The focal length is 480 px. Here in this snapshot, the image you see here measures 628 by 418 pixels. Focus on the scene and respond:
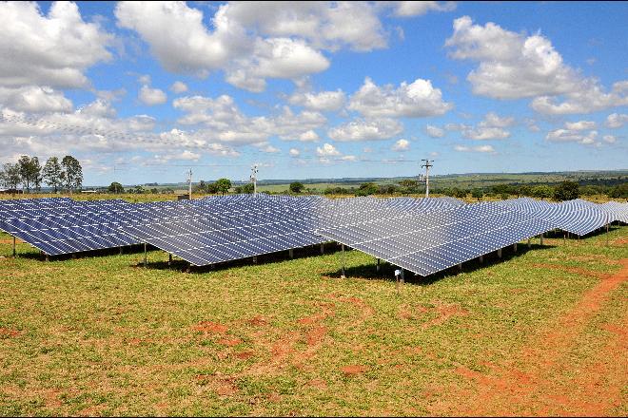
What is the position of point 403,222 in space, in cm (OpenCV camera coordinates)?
(736, 113, 3956)

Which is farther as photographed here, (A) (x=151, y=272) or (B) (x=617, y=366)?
(A) (x=151, y=272)

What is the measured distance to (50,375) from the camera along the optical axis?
1664cm

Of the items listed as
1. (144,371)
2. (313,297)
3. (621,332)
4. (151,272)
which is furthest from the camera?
(151,272)

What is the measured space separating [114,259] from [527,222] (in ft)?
125

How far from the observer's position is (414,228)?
3800 centimetres

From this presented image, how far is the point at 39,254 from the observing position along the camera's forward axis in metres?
41.6

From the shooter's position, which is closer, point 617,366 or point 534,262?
point 617,366

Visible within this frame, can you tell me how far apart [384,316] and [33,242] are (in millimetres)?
29529

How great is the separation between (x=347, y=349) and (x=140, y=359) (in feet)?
25.8

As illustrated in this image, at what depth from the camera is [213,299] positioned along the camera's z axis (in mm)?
26250

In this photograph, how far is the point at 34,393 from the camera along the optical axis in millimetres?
15250

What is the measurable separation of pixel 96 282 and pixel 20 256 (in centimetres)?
1438

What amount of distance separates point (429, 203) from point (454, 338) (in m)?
52.2

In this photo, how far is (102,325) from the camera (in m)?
22.0

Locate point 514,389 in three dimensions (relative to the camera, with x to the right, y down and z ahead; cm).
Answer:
(642, 578, 1548)

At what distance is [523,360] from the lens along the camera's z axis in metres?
17.7

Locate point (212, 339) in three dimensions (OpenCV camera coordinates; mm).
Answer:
(-4232, 5464, 20188)

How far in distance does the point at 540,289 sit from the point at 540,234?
62.6ft

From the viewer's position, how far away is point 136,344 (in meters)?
19.6

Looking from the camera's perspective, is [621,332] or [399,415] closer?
[399,415]

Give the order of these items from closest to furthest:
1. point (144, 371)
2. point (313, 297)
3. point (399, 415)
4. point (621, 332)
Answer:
point (399, 415) < point (144, 371) < point (621, 332) < point (313, 297)

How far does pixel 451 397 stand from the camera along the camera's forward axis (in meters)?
14.9
